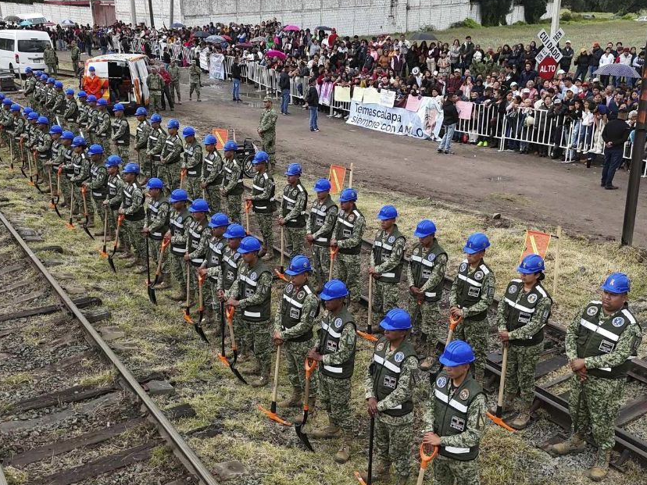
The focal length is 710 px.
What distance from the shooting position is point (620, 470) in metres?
6.91

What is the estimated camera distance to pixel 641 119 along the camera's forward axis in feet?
38.4

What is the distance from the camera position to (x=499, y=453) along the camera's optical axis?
7142mm

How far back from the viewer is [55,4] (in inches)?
2945

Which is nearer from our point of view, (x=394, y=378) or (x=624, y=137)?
(x=394, y=378)

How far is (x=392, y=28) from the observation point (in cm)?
5910

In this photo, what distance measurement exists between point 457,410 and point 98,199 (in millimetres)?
9757

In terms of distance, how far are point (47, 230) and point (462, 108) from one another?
1247 centimetres

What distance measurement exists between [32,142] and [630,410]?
14.4 meters

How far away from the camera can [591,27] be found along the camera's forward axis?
62.5 metres

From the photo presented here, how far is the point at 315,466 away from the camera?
22.8 ft

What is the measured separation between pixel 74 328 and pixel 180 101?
65.5 ft

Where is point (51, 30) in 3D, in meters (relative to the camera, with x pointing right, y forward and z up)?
(-19.66, 50.78, 15.39)

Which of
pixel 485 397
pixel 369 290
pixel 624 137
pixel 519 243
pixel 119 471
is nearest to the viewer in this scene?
pixel 485 397

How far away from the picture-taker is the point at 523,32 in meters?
60.7

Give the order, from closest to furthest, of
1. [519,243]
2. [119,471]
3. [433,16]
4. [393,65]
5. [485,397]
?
1. [485,397]
2. [119,471]
3. [519,243]
4. [393,65]
5. [433,16]

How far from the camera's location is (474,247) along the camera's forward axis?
312 inches

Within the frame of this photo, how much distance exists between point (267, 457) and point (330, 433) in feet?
2.55

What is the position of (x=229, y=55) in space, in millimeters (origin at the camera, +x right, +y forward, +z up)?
(-4416, 33131, 8791)

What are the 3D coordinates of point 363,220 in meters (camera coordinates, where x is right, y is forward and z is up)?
(0.56, 9.95, 0.31)

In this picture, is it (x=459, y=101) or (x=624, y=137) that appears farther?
(x=459, y=101)

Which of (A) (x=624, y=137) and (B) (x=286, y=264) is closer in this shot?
(B) (x=286, y=264)

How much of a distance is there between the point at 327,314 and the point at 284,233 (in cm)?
535
